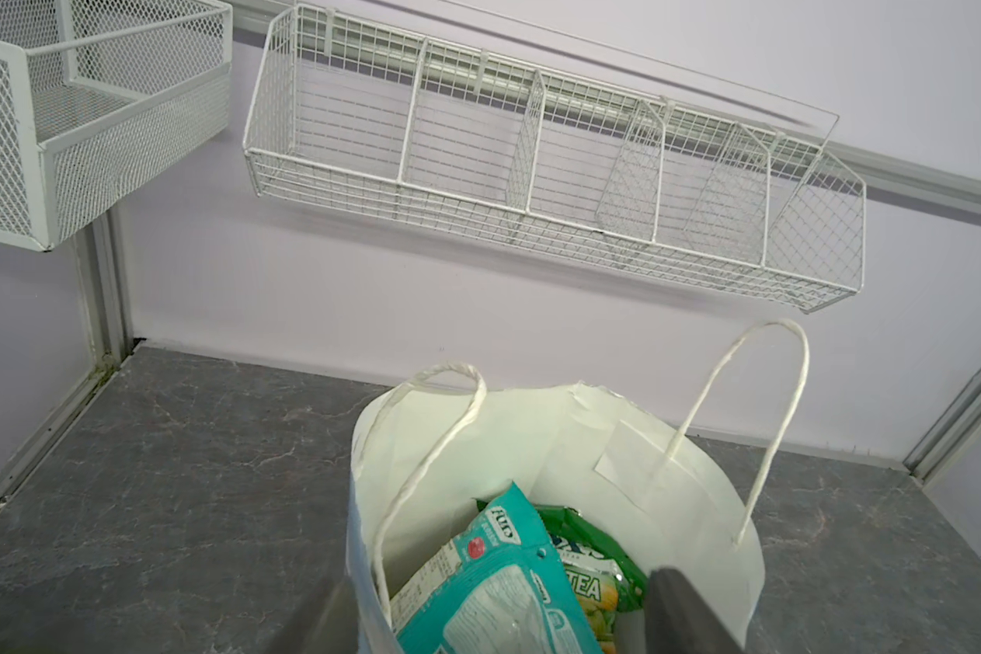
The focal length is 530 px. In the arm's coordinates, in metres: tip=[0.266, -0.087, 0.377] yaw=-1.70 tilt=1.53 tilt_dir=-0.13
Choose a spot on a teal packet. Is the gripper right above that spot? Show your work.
Teal packet: pixel (495, 635)
Where the gripper would land: below the image
Error right in the image ≈ 0.053 m
Error up in the image ≈ 0.113 m
Image right, in the arm's axes = (cos(yaw), sin(yaw)) = (cos(-1.70), sin(-1.70)) = (-0.129, -0.992)
Image up, in the arm's axes = (-sin(yaw), cos(yaw)) = (0.992, -0.129)
Move = error right × image right + error up × image up = 0.053 × (-0.129, -0.992) + 0.113 × (0.992, -0.129) = (0.105, -0.067) m
New position = tip + move = (0.266, -0.087) + (0.105, -0.067) = (0.371, -0.154) m
Length of the move = √(0.105² + (-0.067)²) = 0.125 m
Lined up (within 0.02 m)? 0.125 ≥ 0.02, so no
